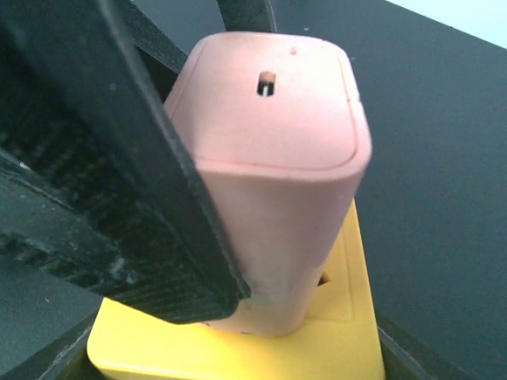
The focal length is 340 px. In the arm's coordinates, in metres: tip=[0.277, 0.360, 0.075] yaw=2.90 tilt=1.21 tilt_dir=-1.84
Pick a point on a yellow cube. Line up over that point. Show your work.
Yellow cube: at (323, 369)
Going straight down, the gripper lands at: (233, 323)
Error right in the picture: about 0.016 m
Error up in the picture: about -0.019 m
Picture right, in the arm's axes = (cos(yaw), sin(yaw)) = (cos(2.90), sin(2.90)) = (-0.971, 0.239)
Picture up, in the arm's axes = (-sin(yaw), cos(yaw)) = (-0.239, -0.971)
Move = error right * picture right + error up * picture up = 0.016 * (-0.971, 0.239) + (-0.019) * (-0.239, -0.971) = (-0.011, 0.022) m
New position = tip + move = (0.277, 0.360) + (-0.011, 0.022) = (0.266, 0.382) m
Distance to move = sqrt((-0.011)^2 + 0.022^2) = 0.025 m
Lined up before moving (within 0.02 m)? 0.025 >= 0.02, so no
